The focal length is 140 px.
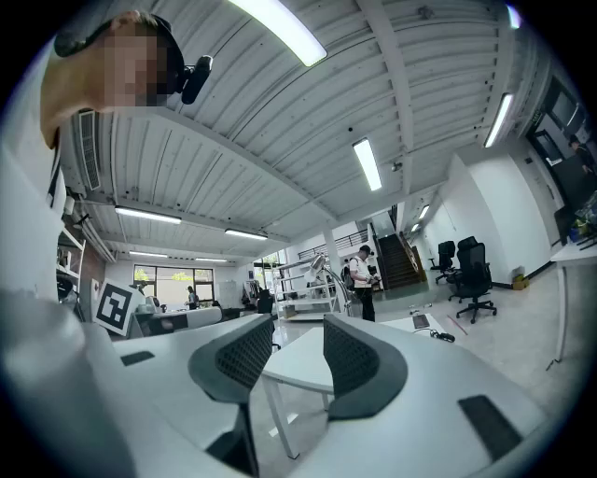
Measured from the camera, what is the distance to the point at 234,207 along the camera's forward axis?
109.26 inches

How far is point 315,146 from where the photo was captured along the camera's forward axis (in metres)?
1.77

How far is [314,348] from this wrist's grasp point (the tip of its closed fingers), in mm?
840

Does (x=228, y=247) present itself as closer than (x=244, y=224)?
No

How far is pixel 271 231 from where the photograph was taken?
4.21 metres

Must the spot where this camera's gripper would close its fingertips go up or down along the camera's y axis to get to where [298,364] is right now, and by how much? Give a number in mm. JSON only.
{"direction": "down", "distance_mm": 547}

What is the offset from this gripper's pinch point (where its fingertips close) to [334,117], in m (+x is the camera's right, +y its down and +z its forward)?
(0.496, -1.619, 1.267)

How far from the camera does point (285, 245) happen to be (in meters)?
4.93

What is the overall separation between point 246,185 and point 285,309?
12.007 feet

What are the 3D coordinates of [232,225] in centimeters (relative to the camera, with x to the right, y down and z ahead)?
(-155.8, -45.4, 336.3)

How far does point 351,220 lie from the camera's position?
3.79 meters

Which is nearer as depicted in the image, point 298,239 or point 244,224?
point 244,224

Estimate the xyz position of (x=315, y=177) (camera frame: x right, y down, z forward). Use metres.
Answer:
(0.376, -1.186, 2.402)

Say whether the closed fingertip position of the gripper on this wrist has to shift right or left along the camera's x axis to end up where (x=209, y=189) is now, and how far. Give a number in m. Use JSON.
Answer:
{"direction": "left", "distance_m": 1.458}

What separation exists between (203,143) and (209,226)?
78.38 inches

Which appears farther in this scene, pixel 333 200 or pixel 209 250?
pixel 209 250

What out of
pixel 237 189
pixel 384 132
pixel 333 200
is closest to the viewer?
pixel 384 132

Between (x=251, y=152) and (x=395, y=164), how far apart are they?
85.38 inches

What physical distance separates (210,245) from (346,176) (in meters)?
4.31

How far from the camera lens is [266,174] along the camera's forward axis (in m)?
1.94

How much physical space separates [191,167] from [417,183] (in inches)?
184.22

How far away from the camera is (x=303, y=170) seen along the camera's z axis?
2.20 metres

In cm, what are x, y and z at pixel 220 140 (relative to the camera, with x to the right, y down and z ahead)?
(-87.5, -121.5, 133.6)

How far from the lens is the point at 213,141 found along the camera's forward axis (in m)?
1.27

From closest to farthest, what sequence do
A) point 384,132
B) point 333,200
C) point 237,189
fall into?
1. point 384,132
2. point 237,189
3. point 333,200

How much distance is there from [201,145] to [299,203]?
218.1cm

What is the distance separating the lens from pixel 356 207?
12.105 ft
